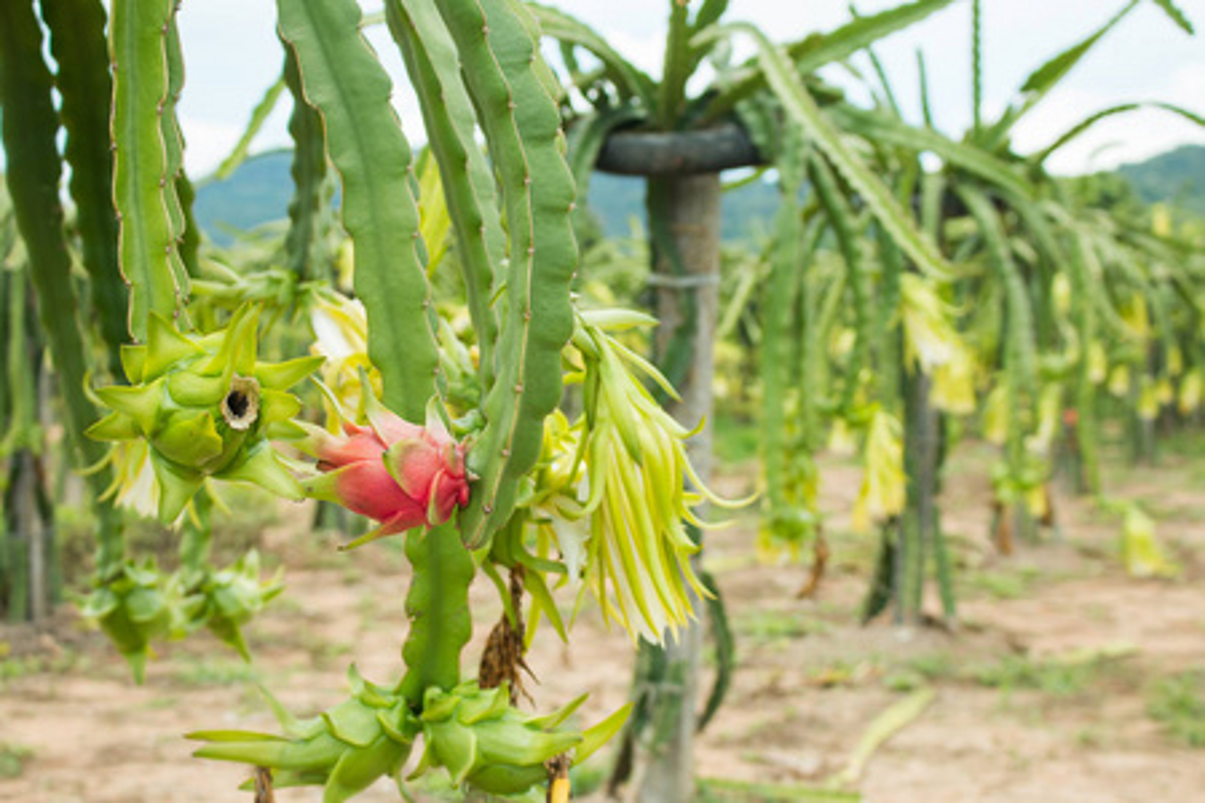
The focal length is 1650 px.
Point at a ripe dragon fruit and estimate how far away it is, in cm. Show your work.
Position in the image: (389, 469)
Endpoints: (301, 445), (467, 488)
Size in pixels = √((467 − 301)² + (488 − 445)²) = 171 px
Physical size ≈ 11.0 cm
Distance from the camera = focal length × physical size / size in pixels = 1650 × 11.0 / 171 = 106.1 cm
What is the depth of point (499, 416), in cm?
108.8
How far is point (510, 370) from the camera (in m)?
1.086
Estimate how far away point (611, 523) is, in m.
1.250
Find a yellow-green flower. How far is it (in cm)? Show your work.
Position in the image: (633, 488)
Endpoints: (606, 314), (657, 641)
Size in pixels = √((657 − 606)² + (641 − 314)²) = 331 px
Physical size ≈ 25.0 cm
Distance from the camera = focal length × physical size / size in pixels = 1650 × 25.0 / 331 = 124.6 cm
